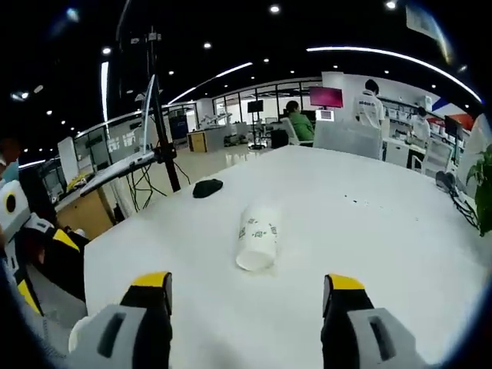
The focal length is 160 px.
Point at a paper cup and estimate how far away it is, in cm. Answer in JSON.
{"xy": [260, 218], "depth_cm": 23.9}
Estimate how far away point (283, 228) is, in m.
0.309
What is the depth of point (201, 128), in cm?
474.2
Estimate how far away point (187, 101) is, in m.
4.879
